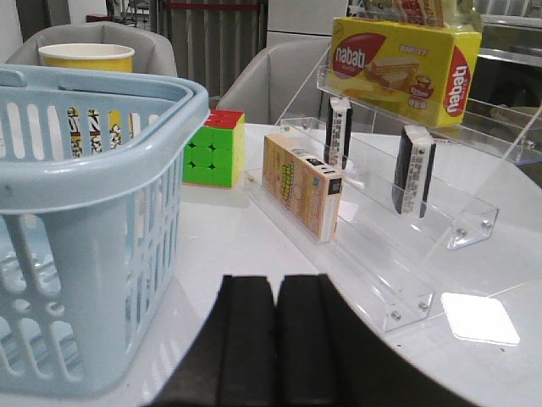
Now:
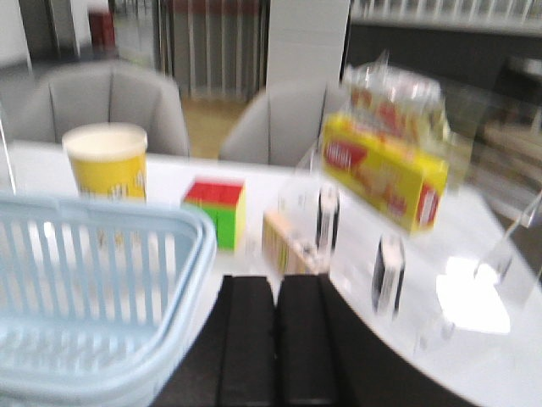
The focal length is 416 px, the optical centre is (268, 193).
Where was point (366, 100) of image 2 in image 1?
out of view
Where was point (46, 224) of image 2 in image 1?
[9, 105]
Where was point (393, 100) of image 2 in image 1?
out of view
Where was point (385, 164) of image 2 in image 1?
[407, 44]
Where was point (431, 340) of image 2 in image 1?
[468, 230]
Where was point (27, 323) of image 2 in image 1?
out of view
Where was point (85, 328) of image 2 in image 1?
hidden
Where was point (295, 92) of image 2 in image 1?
[296, 49]
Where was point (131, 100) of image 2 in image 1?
hidden
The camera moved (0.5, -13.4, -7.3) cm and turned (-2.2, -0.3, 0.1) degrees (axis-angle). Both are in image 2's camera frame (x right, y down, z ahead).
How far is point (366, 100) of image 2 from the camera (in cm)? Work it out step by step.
Same point in image 1: out of view, so can't triangulate
Estimated depth ≈ 55.3 cm
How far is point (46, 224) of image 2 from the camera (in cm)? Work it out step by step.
Same point in image 1: (9, 105)
Lens distortion: small
Corrected for the turn = (9, 105) rotated by (2.2, 0.3, -0.1) degrees = (10, 89)
Shift in y = 89 - 224 = -135 px
Pixels from centre = 89 - 193 = -104 px
Depth = (focal length · move down - pixels from centre · move ahead) / shift = (416 · (-13.4) - (-104) · (-7.3)) / (-135) = (-5574.4 - 759.2) / (-135) = -6333.6 / (-135) = 46.9 cm
